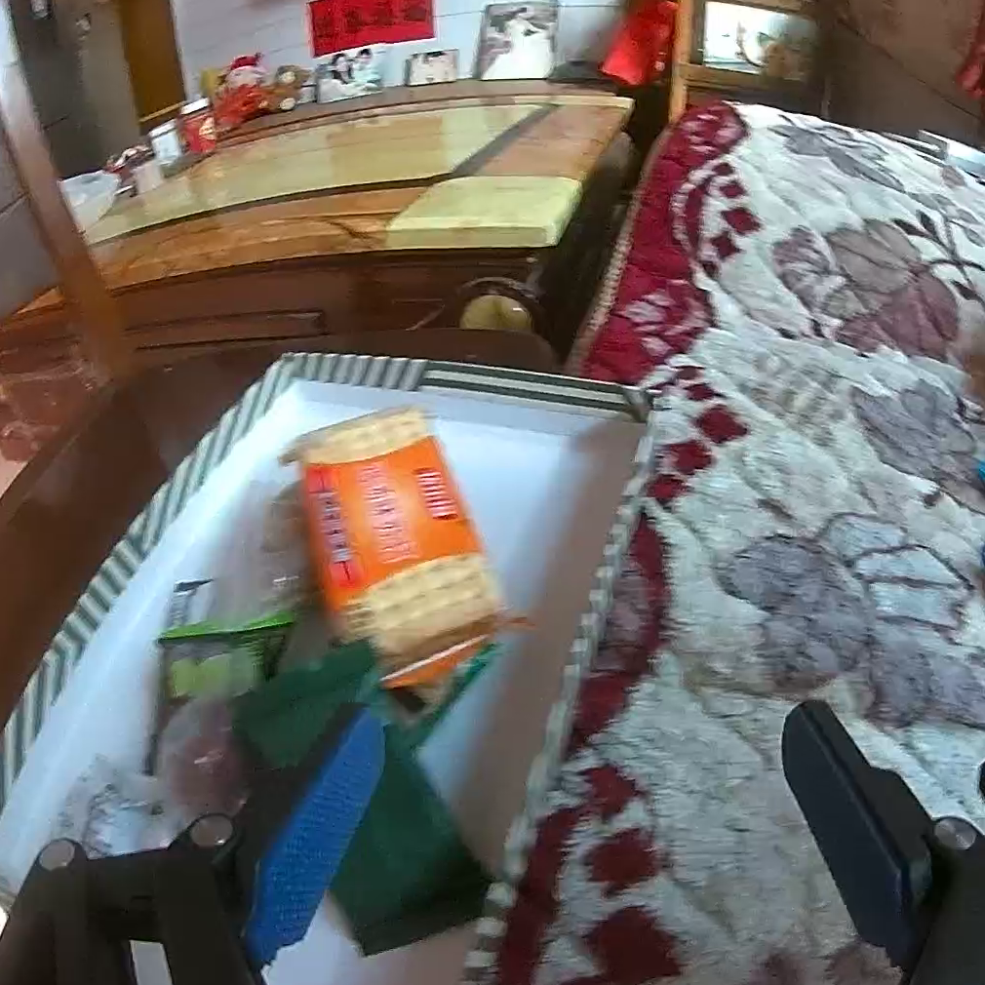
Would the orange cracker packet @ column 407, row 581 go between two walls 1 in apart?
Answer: No.
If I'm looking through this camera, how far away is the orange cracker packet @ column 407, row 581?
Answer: 7.6 in.
